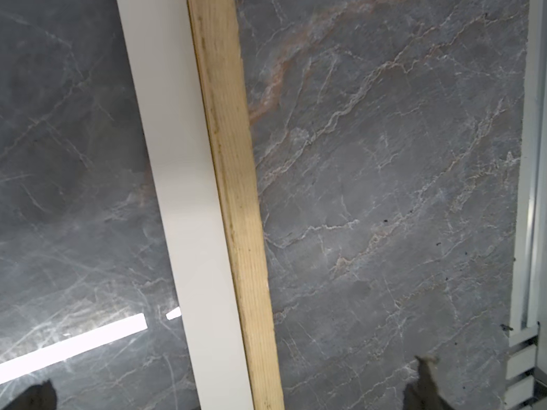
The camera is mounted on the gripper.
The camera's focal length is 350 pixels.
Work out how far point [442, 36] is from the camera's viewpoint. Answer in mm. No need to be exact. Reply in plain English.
196 millimetres.

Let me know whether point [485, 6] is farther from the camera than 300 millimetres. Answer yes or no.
no

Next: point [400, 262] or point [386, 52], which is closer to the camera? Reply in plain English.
The closer one is point [386, 52].

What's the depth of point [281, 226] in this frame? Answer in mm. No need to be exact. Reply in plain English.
Approximately 178 millimetres.

